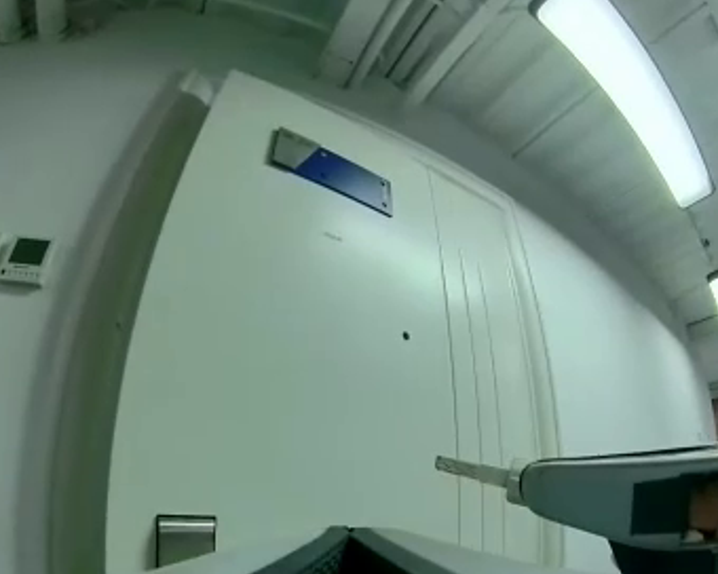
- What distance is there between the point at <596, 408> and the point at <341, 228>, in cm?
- About 98.8cm
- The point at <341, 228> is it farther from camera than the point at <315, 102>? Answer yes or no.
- No
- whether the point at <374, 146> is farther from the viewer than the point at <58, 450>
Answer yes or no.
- Yes
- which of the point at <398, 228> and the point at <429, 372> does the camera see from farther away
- The point at <398, 228>
